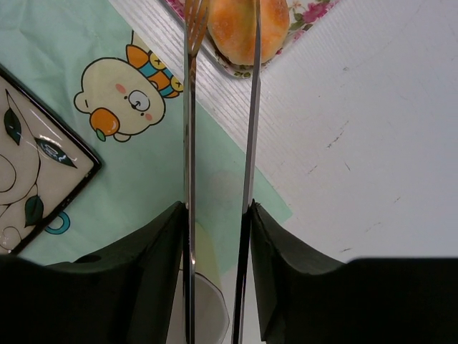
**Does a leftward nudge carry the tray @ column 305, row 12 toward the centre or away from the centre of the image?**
Toward the centre

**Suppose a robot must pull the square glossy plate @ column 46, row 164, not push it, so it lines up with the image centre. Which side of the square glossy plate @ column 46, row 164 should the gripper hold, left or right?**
Right

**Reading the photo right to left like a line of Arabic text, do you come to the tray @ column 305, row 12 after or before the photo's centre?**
Before

